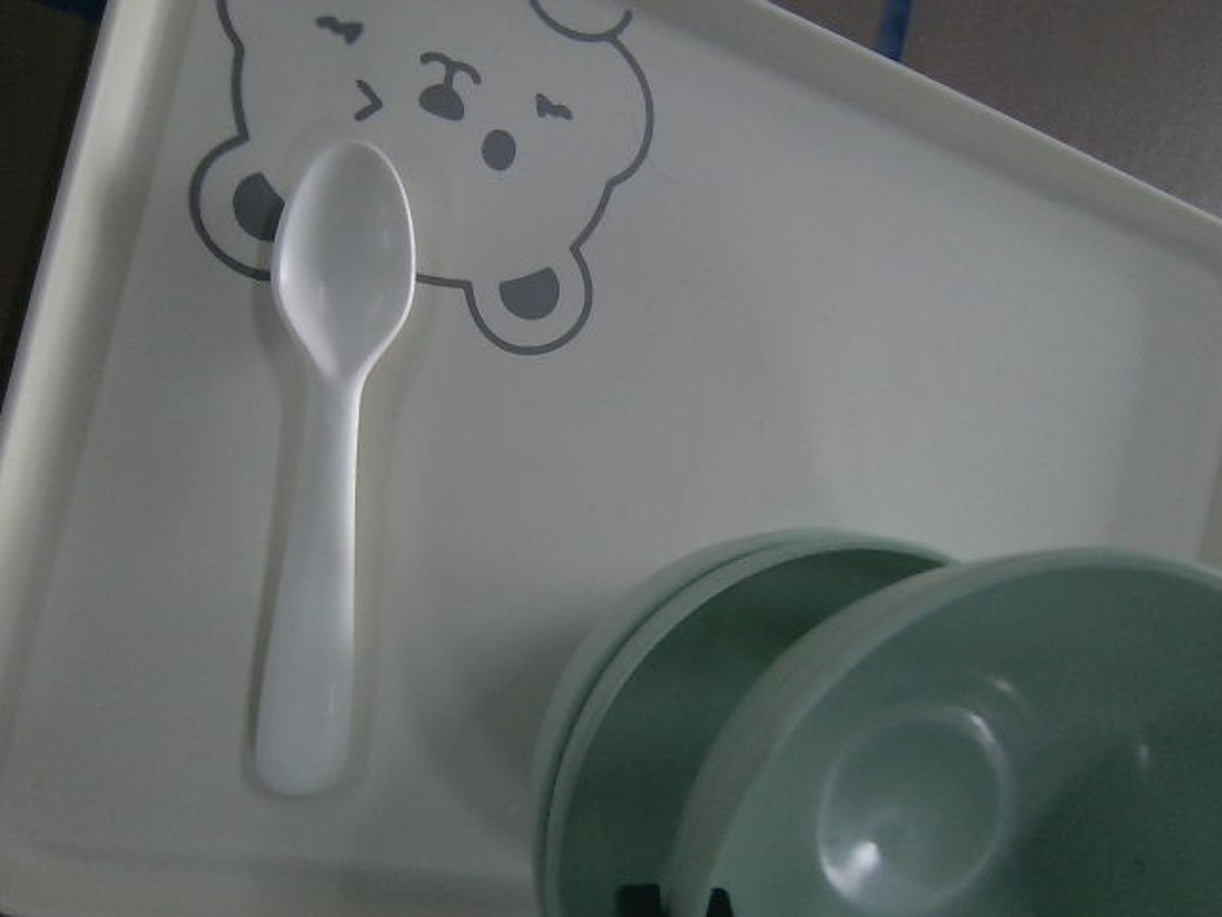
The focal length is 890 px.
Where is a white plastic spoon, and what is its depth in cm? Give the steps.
Location: (335, 480)
Opposite edges: (324, 789), (348, 144)
Span in the image = sqrt((348 - 324)**2 + (789 - 144)**2) = 645 px
True span ~ 16.1 cm
Depth = focal length * true span / span in the image = 890 * 16.1 / 645 = 22.2 cm
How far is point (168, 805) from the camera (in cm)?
21.6
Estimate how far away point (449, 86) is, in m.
0.230
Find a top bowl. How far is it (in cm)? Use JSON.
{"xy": [993, 767], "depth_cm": 19.8}
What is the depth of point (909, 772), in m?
0.195
